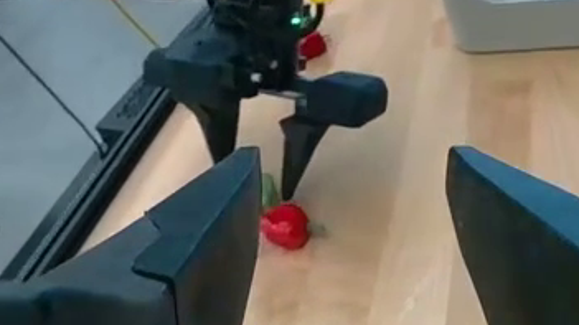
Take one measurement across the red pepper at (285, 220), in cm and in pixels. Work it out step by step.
Real size: about 3.1 cm
Opposite edges: (285, 203), (285, 248)
Size in pixels = 248 - 203 = 45 px
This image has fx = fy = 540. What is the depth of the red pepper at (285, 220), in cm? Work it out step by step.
Depth = focal length * real size / size in pixels = 540 * 3.1 / 45 = 37.2 cm
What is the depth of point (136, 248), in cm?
6.4
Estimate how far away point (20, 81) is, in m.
2.71
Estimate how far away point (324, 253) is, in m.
0.37
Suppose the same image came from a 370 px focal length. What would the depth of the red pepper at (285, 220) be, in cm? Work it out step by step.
Depth = focal length * real size / size in pixels = 370 * 3.1 / 45 = 25.5 cm
